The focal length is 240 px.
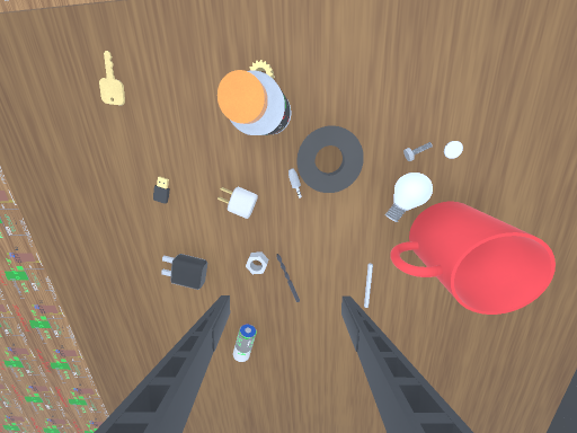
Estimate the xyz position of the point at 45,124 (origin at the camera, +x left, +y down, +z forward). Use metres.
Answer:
(0.295, -0.112, 0.291)

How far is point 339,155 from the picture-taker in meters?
0.275

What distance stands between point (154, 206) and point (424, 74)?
0.348 m

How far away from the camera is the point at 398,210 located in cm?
26.7

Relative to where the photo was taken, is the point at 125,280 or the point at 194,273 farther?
the point at 125,280

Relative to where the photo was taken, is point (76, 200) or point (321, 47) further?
point (76, 200)

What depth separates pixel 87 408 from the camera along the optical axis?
5.154ft

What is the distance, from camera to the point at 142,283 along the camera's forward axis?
359 mm

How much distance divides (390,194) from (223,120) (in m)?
0.213

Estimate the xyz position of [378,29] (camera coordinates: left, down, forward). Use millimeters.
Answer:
(-88, -182, 234)

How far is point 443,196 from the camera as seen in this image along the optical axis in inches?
11.07

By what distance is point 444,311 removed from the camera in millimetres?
333

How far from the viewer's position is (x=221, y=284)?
13.70 inches

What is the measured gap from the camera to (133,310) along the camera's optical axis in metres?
0.378

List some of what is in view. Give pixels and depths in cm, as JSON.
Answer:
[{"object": "plug", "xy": [294, 180], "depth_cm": 27.9}, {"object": "bulb", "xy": [409, 194], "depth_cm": 24.9}, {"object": "bottle", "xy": [251, 100], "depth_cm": 14.9}, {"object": "nut", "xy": [254, 266], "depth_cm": 32.7}, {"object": "mug", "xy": [487, 267], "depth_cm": 26.4}]

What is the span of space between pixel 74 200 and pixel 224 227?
0.206 meters

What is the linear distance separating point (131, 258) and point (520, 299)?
18.02 inches

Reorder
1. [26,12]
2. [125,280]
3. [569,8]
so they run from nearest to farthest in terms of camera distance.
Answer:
[569,8]
[26,12]
[125,280]
